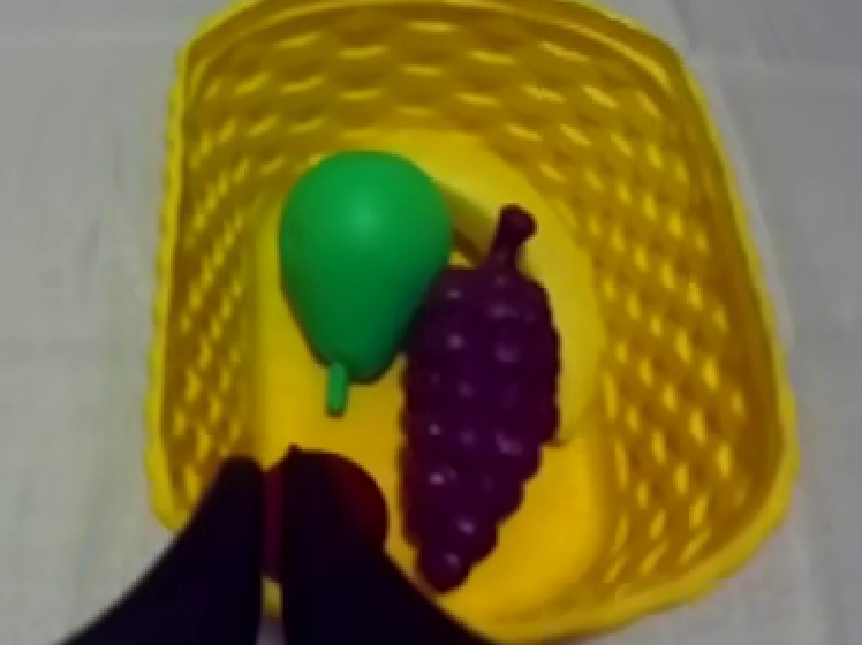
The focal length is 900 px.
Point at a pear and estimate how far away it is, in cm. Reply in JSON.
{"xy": [358, 261], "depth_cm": 30.6}
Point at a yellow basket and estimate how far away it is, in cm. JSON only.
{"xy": [222, 192], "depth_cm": 31.5}
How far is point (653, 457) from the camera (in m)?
0.29
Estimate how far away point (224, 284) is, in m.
0.30
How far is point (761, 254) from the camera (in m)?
0.37
